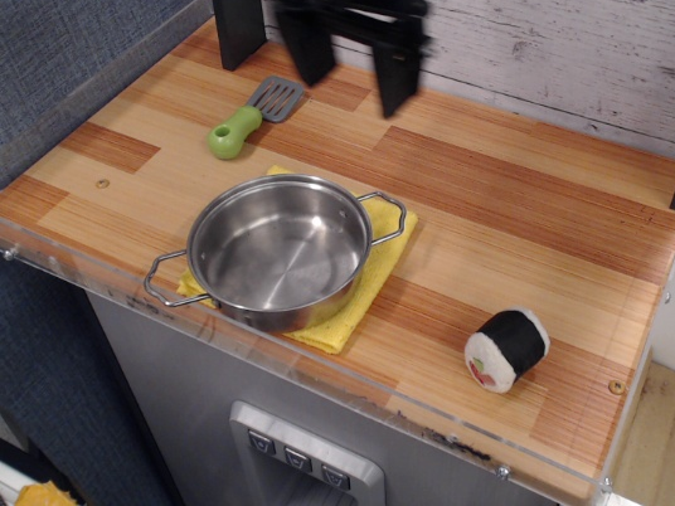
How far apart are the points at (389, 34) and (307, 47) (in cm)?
6.6
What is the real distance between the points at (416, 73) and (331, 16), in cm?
5.2
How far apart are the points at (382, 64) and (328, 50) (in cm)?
6.8
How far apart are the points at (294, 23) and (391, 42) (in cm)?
6.4
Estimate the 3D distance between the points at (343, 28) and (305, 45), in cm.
3.3
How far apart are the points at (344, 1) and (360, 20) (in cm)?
2.1
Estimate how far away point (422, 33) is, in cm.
36.2
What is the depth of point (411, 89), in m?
0.41
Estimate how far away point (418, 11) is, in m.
0.35
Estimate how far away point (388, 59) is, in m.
0.37
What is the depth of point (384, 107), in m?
0.40
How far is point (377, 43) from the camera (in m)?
0.37
